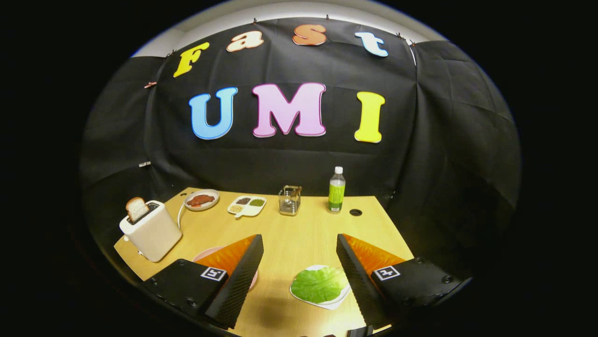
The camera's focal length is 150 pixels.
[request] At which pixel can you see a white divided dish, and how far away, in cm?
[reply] (x=247, y=205), 63.9 centimetres
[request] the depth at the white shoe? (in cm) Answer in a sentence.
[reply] This photo doesn't show any white shoe.
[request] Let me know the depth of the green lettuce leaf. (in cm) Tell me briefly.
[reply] 27.3 centimetres from the camera.
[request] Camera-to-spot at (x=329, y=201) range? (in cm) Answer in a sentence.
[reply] That's 59.7 centimetres.
